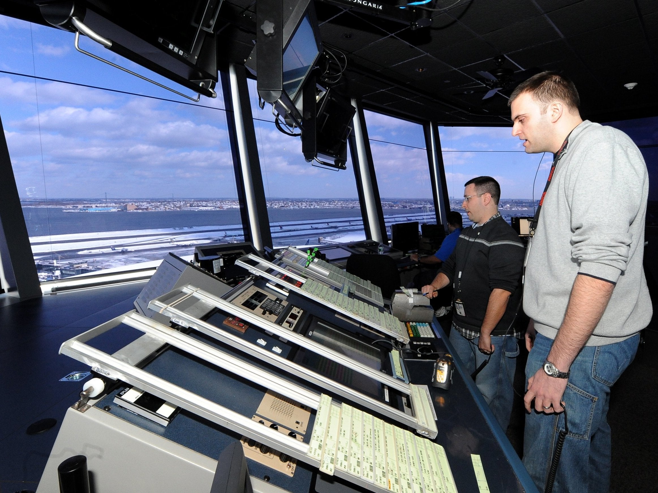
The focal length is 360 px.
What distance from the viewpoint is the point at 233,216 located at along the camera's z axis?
180 inches

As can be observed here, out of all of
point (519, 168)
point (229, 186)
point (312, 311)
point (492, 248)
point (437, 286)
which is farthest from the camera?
point (519, 168)

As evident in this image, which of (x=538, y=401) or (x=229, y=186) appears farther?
(x=229, y=186)

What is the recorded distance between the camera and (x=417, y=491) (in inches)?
27.9

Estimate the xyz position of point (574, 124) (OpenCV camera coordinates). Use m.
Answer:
(0.84, -0.42, 1.24)

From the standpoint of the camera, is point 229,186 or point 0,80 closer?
point 0,80

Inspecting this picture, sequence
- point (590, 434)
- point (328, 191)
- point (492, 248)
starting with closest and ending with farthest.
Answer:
point (590, 434) → point (492, 248) → point (328, 191)

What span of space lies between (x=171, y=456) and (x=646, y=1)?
4727 millimetres

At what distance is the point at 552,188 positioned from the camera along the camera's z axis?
1.24 m

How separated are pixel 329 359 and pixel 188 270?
89cm

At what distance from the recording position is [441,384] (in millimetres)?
1318

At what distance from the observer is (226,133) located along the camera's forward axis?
173 inches

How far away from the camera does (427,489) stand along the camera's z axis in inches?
28.9

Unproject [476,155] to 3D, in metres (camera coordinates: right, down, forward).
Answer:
(3.14, -1.94, 7.67)

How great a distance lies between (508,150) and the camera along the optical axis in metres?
7.56

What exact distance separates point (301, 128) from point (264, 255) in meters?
0.94

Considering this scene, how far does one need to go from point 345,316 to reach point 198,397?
3.61 feet

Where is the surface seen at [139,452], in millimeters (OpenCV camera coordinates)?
(-355, 386, 676)

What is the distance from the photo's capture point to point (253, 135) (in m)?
4.46

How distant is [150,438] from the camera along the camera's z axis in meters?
0.68

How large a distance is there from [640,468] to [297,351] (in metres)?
2.36

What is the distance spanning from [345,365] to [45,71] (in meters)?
3.62

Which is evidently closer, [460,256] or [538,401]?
[538,401]
